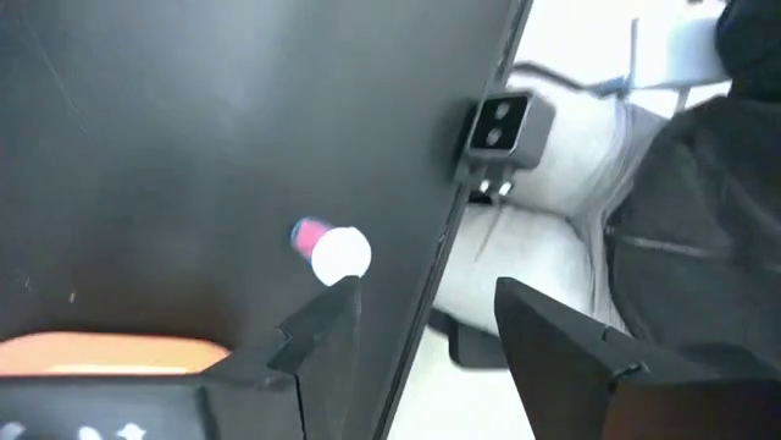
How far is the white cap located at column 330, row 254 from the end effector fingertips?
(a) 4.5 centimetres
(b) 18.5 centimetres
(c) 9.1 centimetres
(c) 9.1 centimetres

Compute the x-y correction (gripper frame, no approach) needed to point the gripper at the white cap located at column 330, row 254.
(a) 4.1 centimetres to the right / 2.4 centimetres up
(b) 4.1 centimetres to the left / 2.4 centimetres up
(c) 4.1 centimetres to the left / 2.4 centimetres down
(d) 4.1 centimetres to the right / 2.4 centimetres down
(c) 4.1 centimetres to the left / 2.4 centimetres down

